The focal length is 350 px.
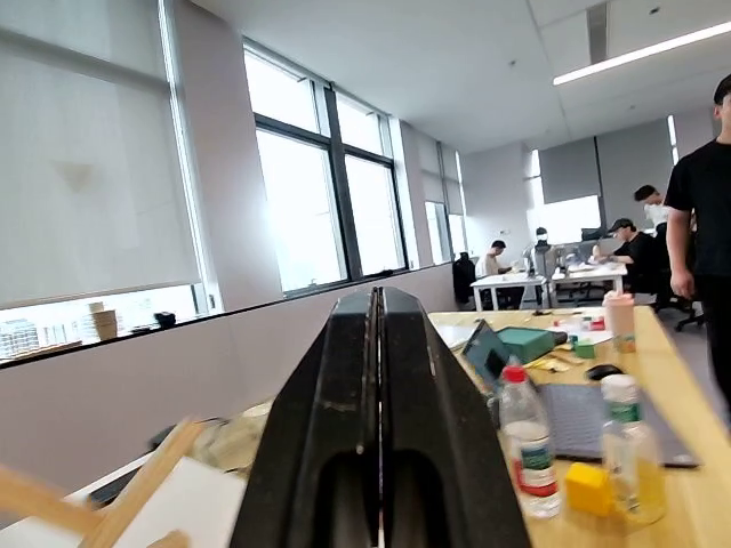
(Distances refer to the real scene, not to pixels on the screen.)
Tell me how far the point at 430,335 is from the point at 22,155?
213.3cm

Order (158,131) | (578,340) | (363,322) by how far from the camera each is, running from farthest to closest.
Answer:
(158,131)
(578,340)
(363,322)

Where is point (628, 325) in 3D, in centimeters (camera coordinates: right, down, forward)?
(81.1, 13.8, 111.2)

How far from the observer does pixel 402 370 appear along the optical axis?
0.211ft

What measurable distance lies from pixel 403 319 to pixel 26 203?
2.068 metres

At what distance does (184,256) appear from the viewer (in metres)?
2.035

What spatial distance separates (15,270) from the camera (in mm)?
1423

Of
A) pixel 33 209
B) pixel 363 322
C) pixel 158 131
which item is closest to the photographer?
pixel 363 322

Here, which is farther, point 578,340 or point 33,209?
point 33,209

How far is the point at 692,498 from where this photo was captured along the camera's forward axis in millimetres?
509

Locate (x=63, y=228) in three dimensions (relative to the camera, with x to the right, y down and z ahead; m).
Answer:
(-1.414, -0.246, 1.572)

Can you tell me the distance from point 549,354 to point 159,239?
200.2cm

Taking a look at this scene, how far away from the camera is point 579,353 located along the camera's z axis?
1.127 metres

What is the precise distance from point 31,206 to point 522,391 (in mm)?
2011

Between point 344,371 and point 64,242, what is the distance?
81.54 inches

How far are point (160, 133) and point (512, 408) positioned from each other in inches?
89.57

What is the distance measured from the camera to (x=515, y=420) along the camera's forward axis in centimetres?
53.8

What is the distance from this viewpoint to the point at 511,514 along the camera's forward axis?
0.050 m

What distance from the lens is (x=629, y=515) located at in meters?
0.490

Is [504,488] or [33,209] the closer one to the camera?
[504,488]

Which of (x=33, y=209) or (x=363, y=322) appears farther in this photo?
(x=33, y=209)

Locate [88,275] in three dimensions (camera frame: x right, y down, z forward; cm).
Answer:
(-135.4, -3.5, 164.2)

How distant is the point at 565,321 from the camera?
5.249 feet
